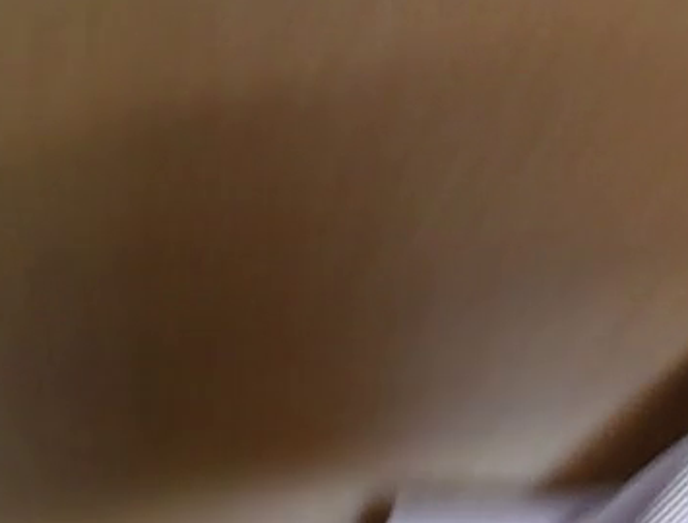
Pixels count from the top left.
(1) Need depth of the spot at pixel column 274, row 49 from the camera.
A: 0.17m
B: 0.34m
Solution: A: 0.17m
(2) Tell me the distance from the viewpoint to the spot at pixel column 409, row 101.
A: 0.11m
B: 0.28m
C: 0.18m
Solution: C: 0.18m
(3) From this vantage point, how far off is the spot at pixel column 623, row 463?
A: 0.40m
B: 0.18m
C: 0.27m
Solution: B: 0.18m
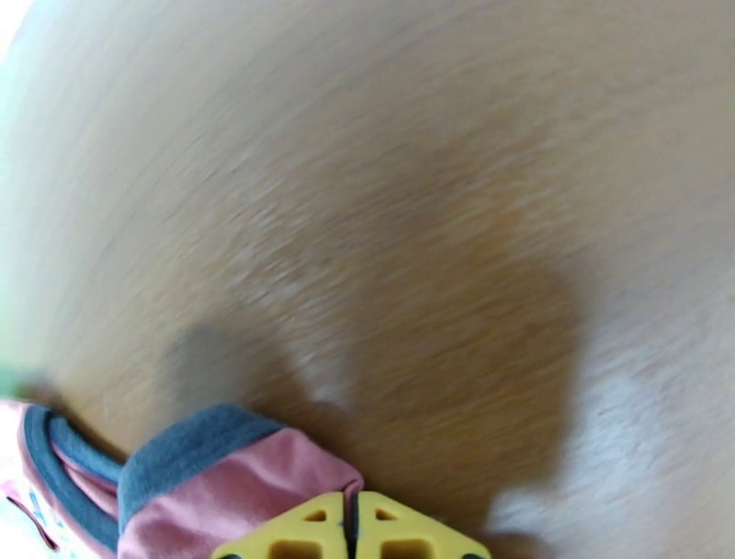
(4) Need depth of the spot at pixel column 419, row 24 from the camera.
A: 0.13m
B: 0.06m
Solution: B: 0.06m
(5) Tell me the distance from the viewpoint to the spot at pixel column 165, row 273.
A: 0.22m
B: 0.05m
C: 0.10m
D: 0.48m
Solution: C: 0.10m
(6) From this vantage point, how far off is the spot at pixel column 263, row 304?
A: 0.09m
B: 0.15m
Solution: A: 0.09m
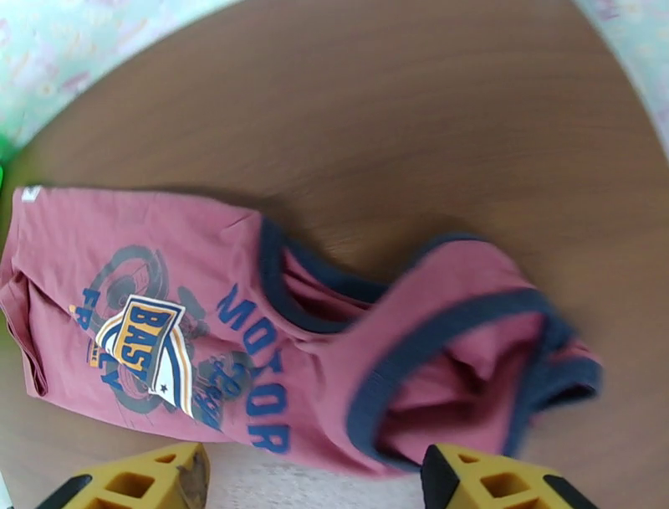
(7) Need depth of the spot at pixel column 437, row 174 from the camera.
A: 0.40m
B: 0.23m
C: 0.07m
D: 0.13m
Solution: B: 0.23m
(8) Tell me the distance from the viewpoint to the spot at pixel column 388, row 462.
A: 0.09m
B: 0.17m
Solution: B: 0.17m
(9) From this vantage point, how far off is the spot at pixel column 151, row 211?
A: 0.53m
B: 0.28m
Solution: B: 0.28m
